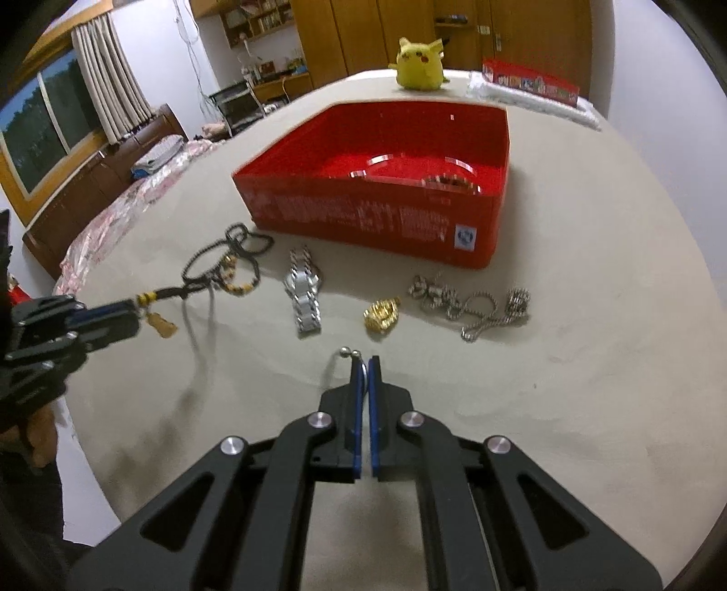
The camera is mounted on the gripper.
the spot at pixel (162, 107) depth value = 1602 millimeters
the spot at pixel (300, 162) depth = 323 millimeters
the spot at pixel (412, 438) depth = 75 millimeters
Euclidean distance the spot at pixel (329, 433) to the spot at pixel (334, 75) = 2564 millimeters
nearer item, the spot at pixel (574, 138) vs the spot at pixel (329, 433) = the spot at pixel (329, 433)
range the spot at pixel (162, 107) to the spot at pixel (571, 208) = 3021 millimeters
